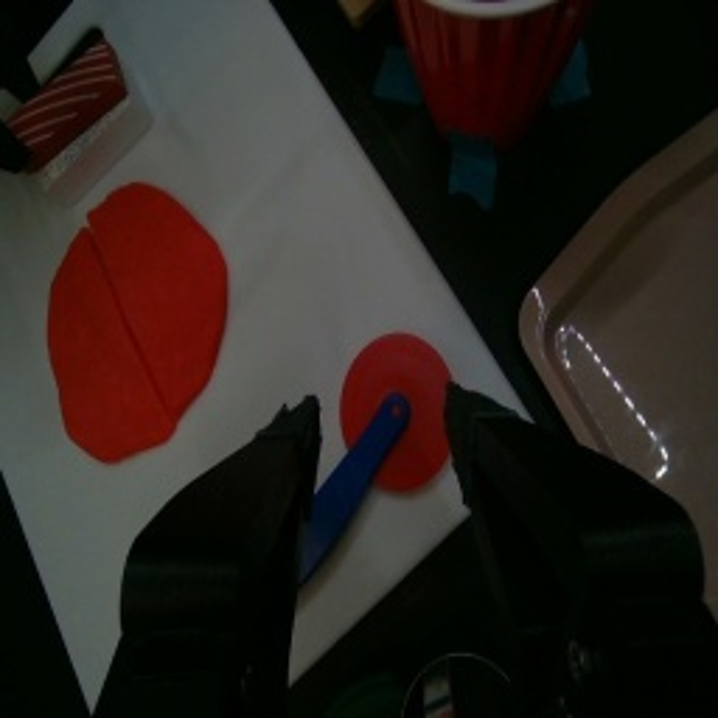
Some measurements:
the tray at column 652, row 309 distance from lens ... 0.183 m
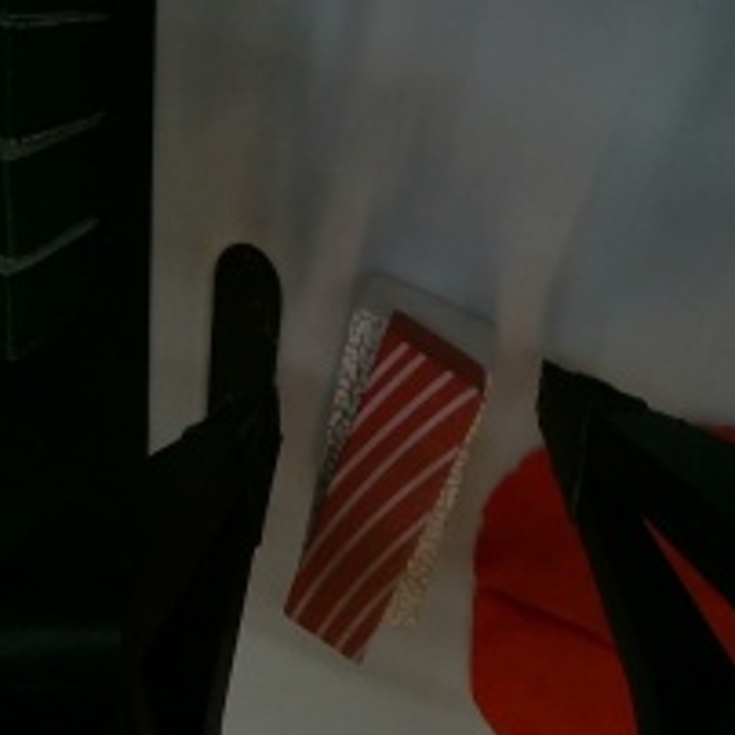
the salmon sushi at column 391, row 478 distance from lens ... 0.152 m
